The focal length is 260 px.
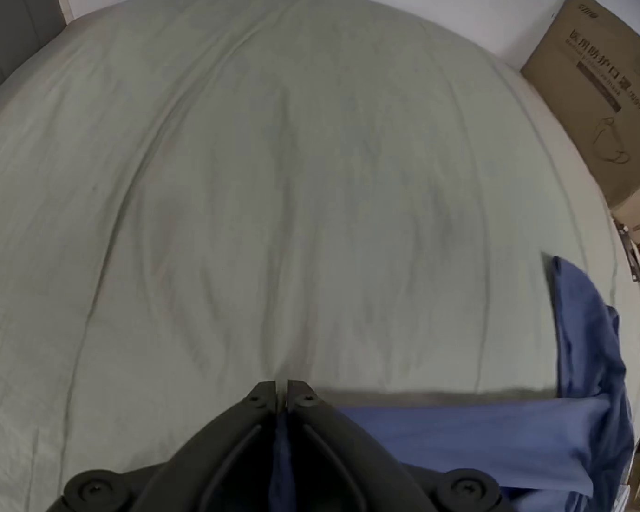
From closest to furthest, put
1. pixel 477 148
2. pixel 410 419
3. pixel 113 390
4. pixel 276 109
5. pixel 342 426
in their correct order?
1. pixel 342 426
2. pixel 113 390
3. pixel 410 419
4. pixel 276 109
5. pixel 477 148

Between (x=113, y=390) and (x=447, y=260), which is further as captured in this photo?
(x=447, y=260)

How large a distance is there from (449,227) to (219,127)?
0.608ft

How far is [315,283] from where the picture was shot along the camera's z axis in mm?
144

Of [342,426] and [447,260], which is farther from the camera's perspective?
[447,260]

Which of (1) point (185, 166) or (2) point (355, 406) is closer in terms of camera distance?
(2) point (355, 406)

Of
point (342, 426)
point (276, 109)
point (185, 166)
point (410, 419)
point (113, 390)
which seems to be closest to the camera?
point (342, 426)

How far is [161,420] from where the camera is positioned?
0.097 meters

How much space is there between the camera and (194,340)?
11.7 cm

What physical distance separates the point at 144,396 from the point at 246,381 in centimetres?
5.5

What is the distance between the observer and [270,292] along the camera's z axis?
136 millimetres

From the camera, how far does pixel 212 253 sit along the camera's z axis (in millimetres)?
136

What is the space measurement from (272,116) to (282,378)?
0.185 metres

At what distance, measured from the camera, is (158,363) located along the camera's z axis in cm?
10.8

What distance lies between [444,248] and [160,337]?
186mm

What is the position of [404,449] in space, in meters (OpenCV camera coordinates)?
(0.053, 0.109, 0.121)

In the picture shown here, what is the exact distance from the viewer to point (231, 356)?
119 millimetres

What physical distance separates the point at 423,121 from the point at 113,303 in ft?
0.976

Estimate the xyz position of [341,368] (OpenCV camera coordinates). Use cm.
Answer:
(1.2, 5.8, 12.9)

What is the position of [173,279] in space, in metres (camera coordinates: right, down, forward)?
(-0.078, 0.012, 0.126)

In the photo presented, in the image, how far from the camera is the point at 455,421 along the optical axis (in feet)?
0.435

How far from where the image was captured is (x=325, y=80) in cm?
22.8

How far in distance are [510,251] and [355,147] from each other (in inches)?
6.20
